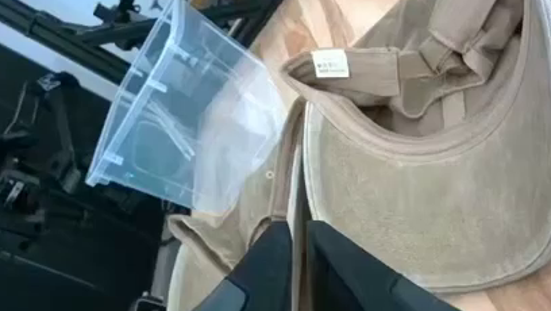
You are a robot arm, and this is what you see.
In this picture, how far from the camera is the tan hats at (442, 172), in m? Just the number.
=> 0.255
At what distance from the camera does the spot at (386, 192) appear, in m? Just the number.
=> 0.259
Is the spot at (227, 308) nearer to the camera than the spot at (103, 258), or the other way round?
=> spot at (227, 308)
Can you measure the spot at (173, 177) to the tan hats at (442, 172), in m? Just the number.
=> 0.307
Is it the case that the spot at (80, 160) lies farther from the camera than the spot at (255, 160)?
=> yes
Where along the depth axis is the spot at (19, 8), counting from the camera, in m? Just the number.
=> 0.674
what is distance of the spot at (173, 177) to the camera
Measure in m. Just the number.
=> 0.480
